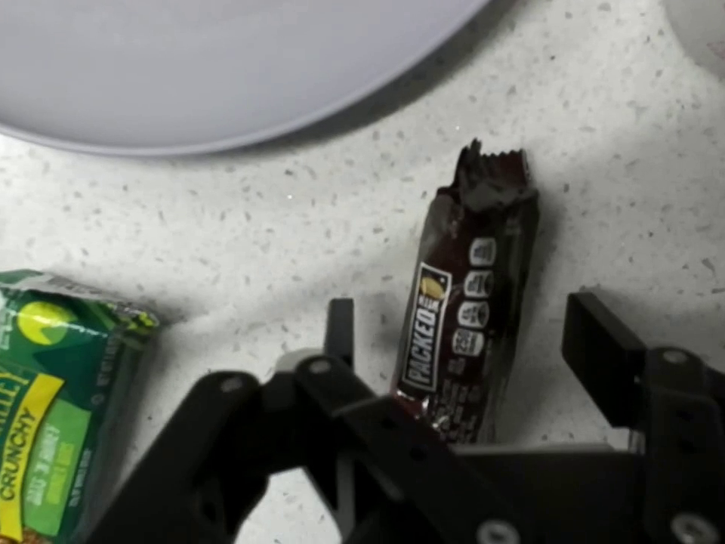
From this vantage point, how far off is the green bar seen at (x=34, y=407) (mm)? 171mm
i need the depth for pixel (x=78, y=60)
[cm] 15.8cm
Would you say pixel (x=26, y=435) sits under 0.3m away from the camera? yes
